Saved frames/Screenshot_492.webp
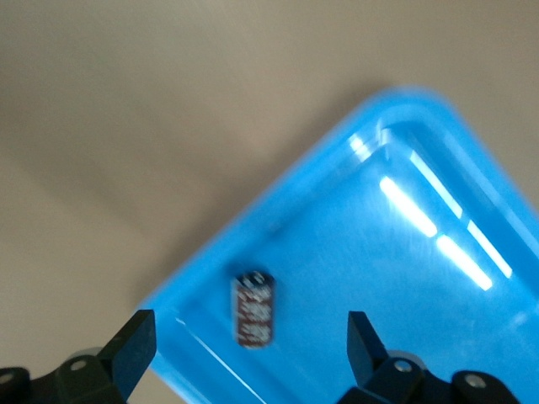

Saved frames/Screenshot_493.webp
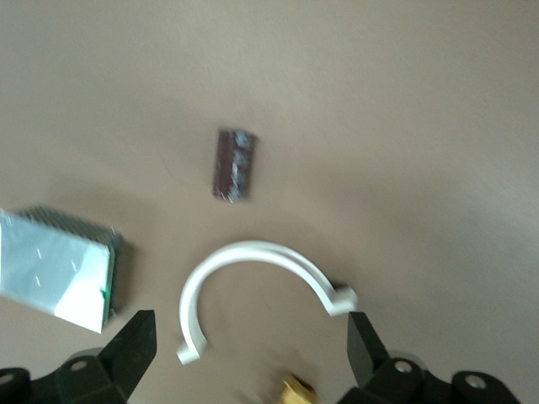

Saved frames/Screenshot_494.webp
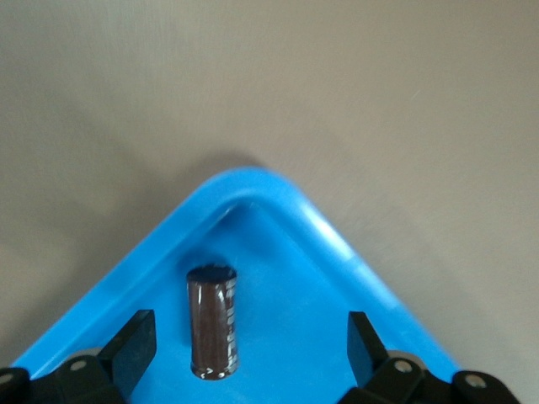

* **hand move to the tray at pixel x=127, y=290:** 2.6 inches to the left, 0.7 inches up, 0.2 inches forward
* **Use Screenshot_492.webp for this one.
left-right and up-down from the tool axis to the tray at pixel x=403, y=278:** 4.1 inches to the right, 0.2 inches up
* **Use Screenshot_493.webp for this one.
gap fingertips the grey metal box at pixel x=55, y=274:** 10.9 inches
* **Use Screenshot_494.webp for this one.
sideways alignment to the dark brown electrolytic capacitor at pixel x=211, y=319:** 1.0 inches to the left
